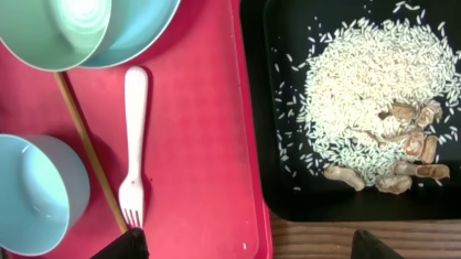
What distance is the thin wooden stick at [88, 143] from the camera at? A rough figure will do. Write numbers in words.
Thirty-five centimetres.
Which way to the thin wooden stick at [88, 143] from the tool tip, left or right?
Left.
